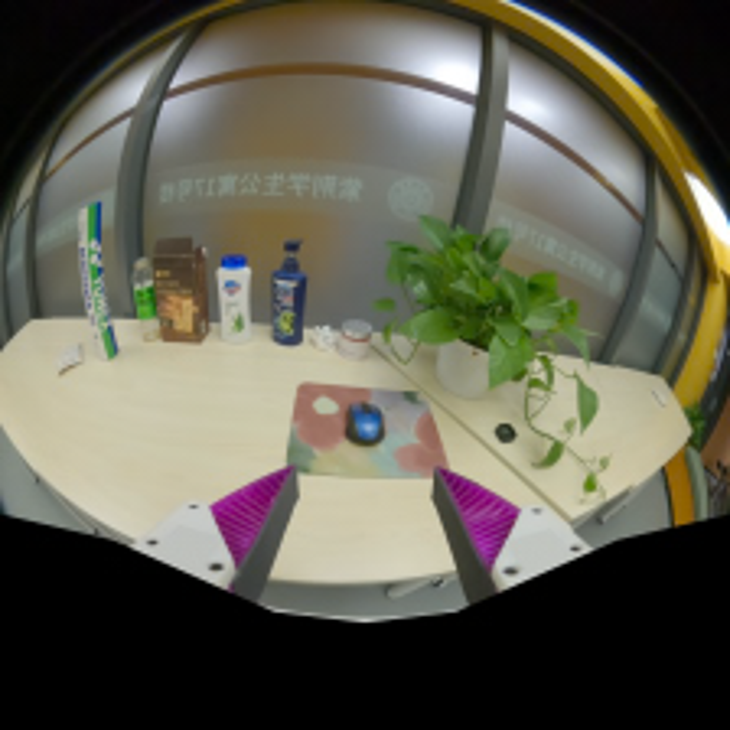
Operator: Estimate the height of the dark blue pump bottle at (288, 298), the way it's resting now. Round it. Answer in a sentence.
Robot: It's 7 inches tall.
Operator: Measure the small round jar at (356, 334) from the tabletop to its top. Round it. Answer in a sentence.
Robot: Its top is 3 inches up.
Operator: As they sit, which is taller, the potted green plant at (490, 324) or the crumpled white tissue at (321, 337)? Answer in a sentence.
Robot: The potted green plant is taller.
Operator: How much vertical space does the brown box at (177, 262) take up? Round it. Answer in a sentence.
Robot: I'd say 9 inches.
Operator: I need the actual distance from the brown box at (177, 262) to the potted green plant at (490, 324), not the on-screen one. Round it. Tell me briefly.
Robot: Just about 25 inches.
